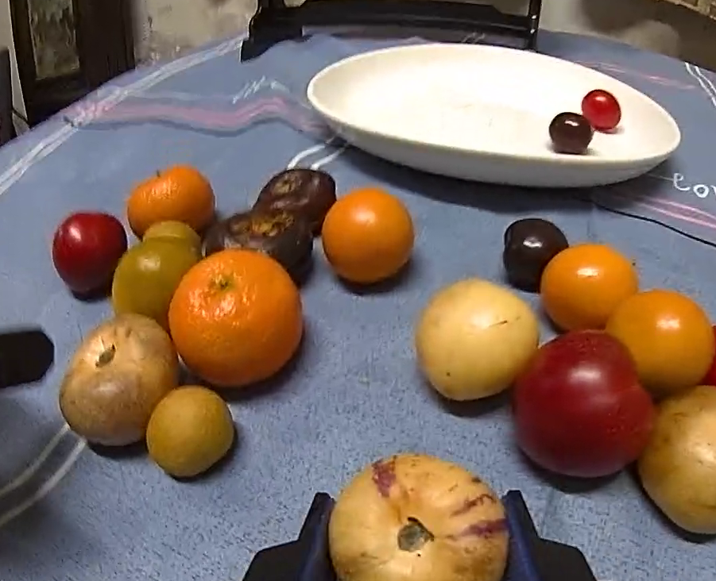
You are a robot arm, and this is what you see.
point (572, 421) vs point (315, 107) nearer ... point (572, 421)
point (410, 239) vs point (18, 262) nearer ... point (410, 239)
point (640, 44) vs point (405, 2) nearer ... point (405, 2)
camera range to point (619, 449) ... 110 millimetres
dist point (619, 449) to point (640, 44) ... 1208 millimetres
